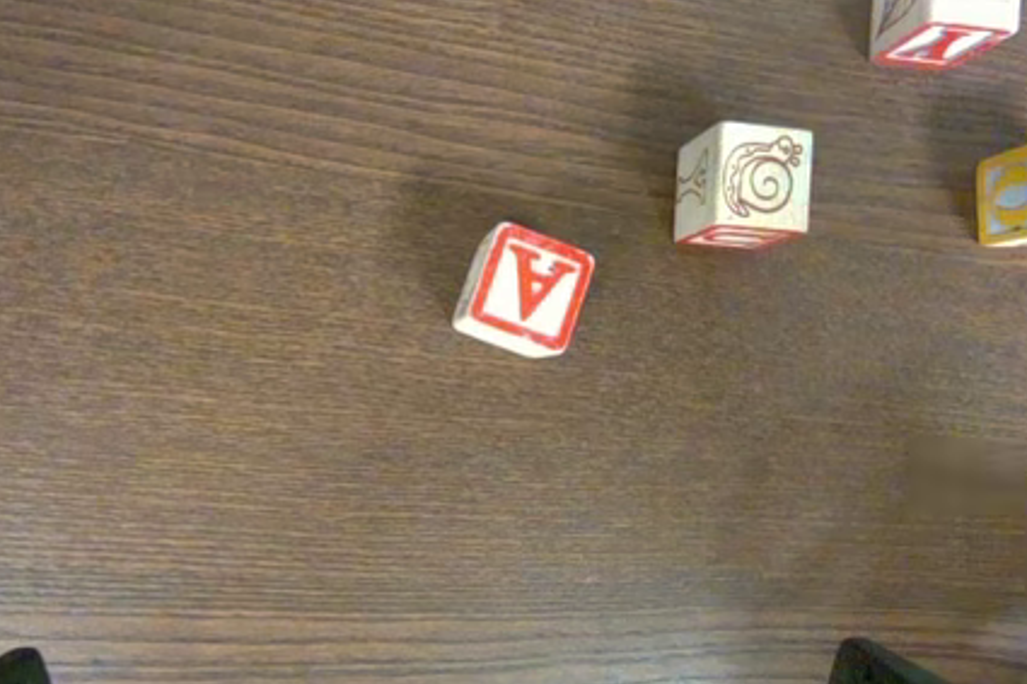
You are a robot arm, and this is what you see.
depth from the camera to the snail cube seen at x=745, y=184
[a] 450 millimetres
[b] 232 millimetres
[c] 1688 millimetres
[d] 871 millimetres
b
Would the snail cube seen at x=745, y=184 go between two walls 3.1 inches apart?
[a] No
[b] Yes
b
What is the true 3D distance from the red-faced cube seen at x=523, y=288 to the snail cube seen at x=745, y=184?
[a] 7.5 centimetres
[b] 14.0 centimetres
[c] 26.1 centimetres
a
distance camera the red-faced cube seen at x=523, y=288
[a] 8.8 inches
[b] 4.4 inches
a
